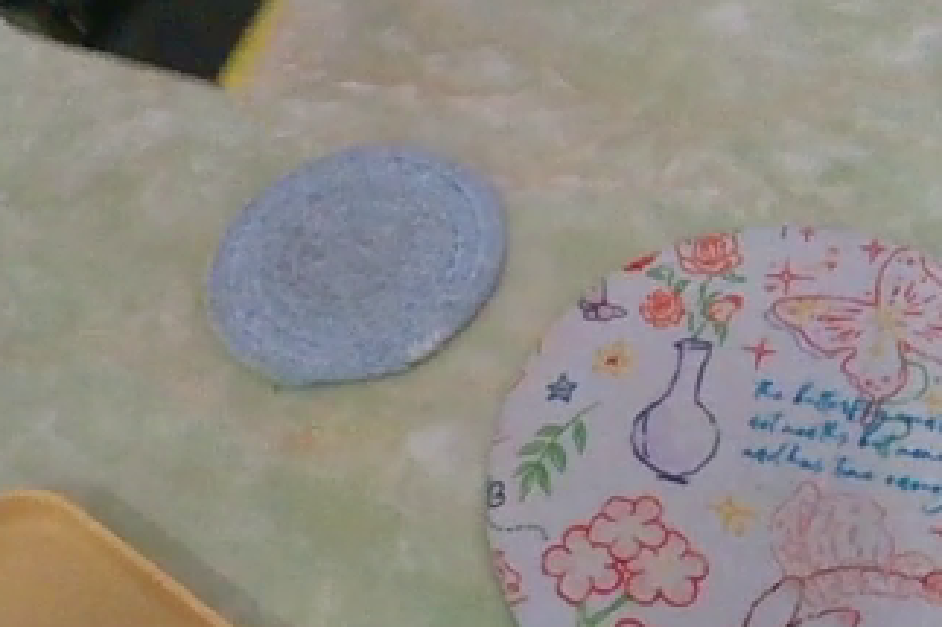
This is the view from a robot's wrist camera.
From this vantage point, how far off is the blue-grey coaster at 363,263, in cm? Roughly 40.1 cm.
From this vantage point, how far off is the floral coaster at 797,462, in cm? Roughly 32.2 cm from the viewpoint.
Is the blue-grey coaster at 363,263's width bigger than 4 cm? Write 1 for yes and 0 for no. 1
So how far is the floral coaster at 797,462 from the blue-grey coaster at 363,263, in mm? Straight line: 157 mm.
